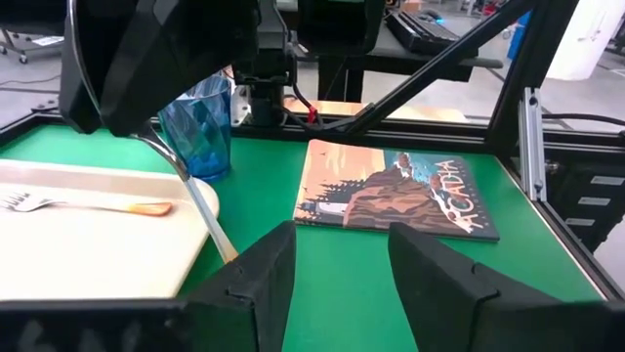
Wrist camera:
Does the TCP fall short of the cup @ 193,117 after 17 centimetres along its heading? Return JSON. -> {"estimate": true}
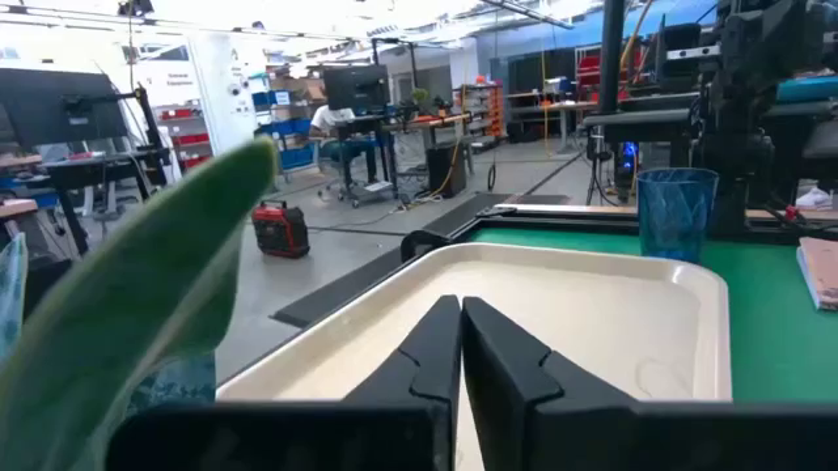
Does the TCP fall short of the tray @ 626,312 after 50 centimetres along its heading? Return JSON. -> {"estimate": false}
